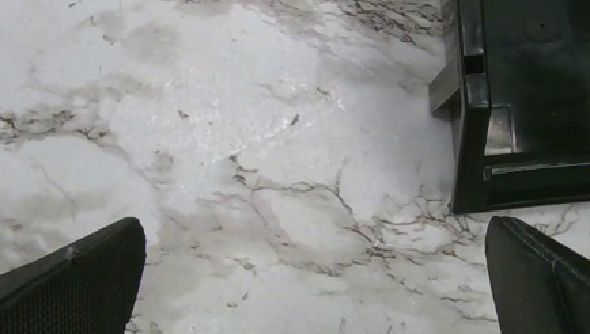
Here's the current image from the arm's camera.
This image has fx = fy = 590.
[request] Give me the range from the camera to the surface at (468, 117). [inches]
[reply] About 8.4 in
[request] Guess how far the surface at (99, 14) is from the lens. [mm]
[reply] About 303 mm
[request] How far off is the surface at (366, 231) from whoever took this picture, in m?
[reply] About 0.287 m
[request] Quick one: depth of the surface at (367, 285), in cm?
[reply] About 28.6 cm
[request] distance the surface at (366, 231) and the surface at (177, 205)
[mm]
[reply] About 93 mm
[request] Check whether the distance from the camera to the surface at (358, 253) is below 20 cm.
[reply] No
